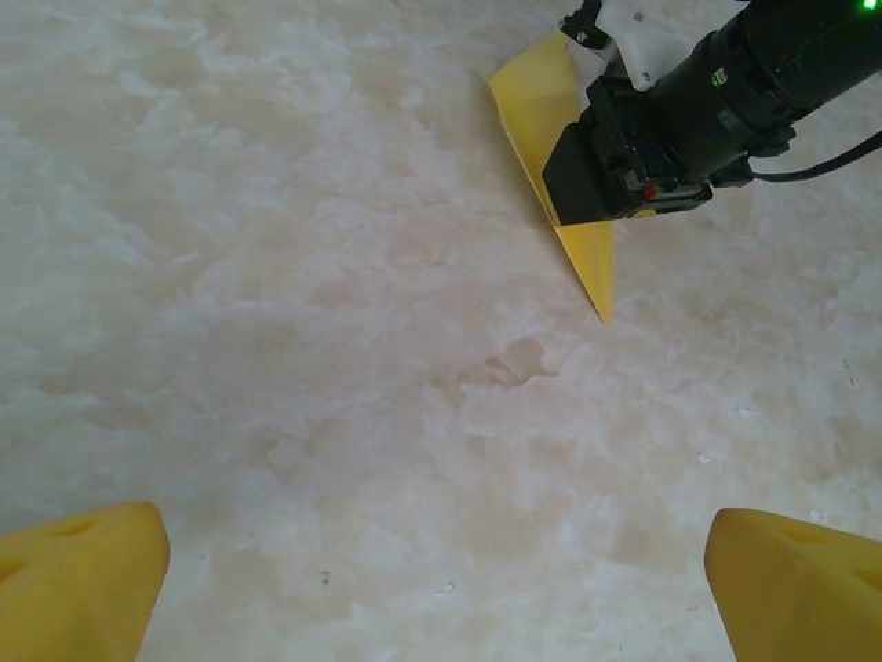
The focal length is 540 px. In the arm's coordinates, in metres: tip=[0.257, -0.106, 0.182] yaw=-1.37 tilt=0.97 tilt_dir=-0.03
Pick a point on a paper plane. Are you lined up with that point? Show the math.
Paper plane: pixel (535, 104)
Spot straight below the gripper: (313, 583)
Offset right in the picture: about 0.111 m
Offset up in the picture: about 0.295 m
Picture right, in the arm's axes = (cos(yaw), sin(yaw)) = (cos(-1.37), sin(-1.37)) = (0.199, -0.980)
Picture up, in the arm's axes = (-sin(yaw), cos(yaw)) = (0.980, 0.199)
Move = offset right * picture right + offset up * picture up = 0.111 * (0.199, -0.980) + 0.295 * (0.980, 0.199) = (0.311, -0.050) m
Goal = tip + move = (0.257, -0.106) + (0.311, -0.050) = (0.568, -0.156) m
Length of the move = sqrt(0.311^2 + (-0.050)^2) = 0.315 m
Lined up (within 0.02 m)? 0.315 >= 0.02, so no
